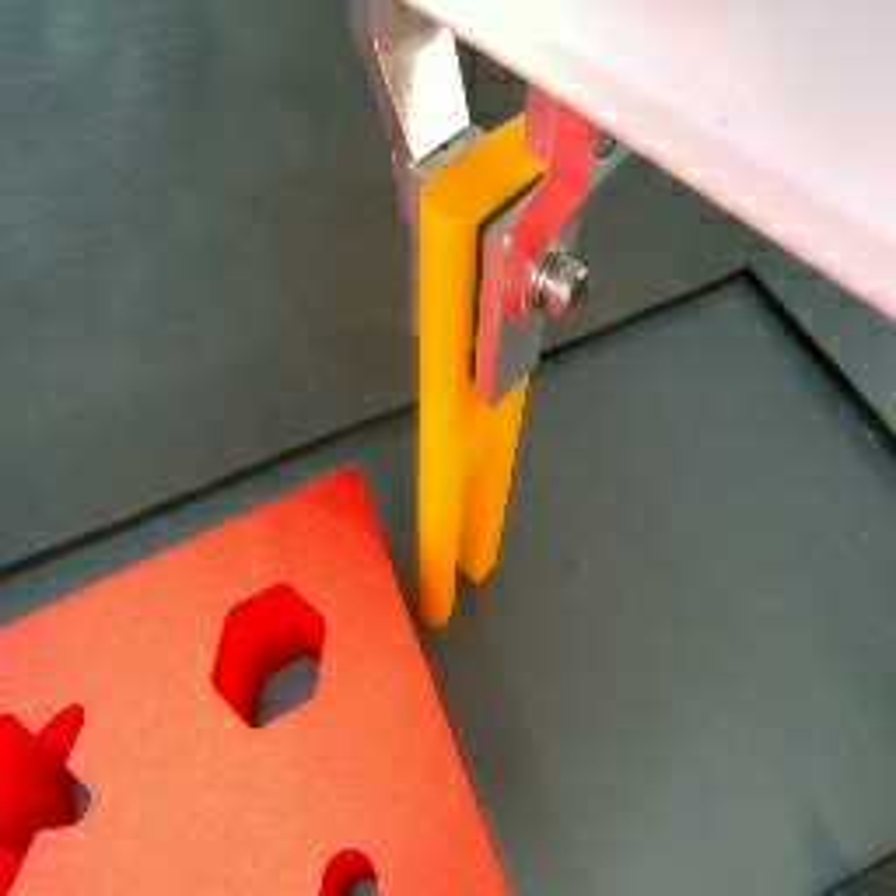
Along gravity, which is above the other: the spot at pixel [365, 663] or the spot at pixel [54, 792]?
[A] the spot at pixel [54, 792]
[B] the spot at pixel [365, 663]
[B] the spot at pixel [365, 663]
